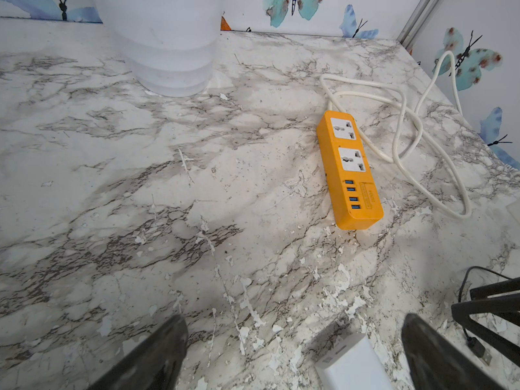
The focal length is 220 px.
In the gripper frame, what is the left/right and up/down move toward the white charger block at [349, 369]? Measure in inches. A rough figure will do.
2 in to the right; 4 in down

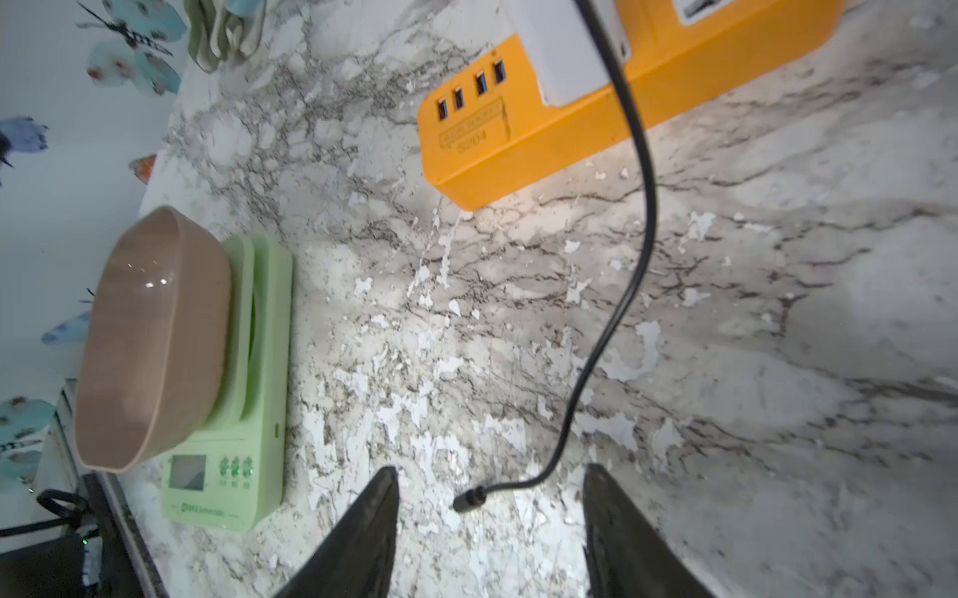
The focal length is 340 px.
In the gripper frame, what is the left/right and up/down move toward the orange power strip at [497, 140]? Measure in inches. A rough figure will do.
0 in to the right; 3 in up

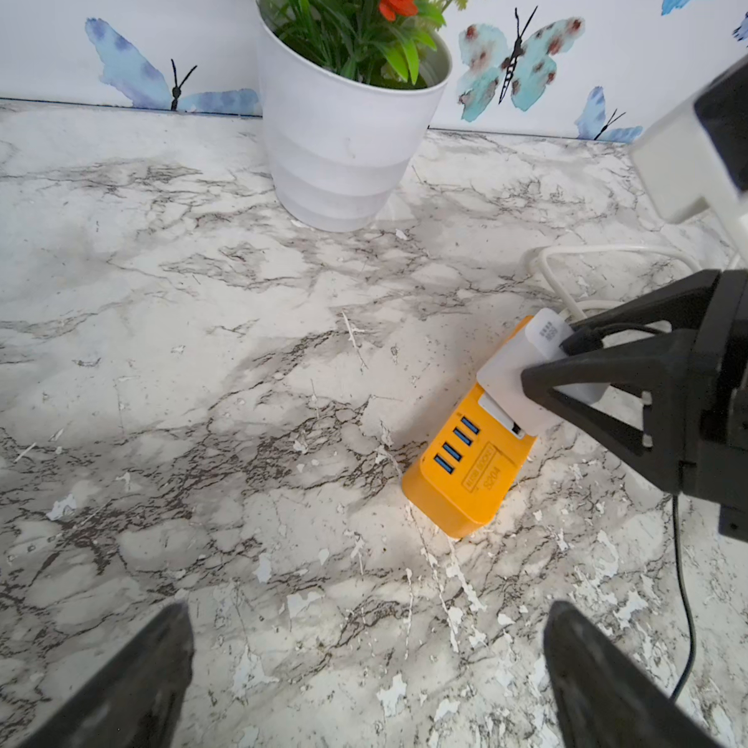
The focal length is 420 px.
In the gripper frame, what is the left/right and up/down move toward the white charger block at [532, 346]? Measure in inches. A rough figure will do.
3 in to the right; 0 in up

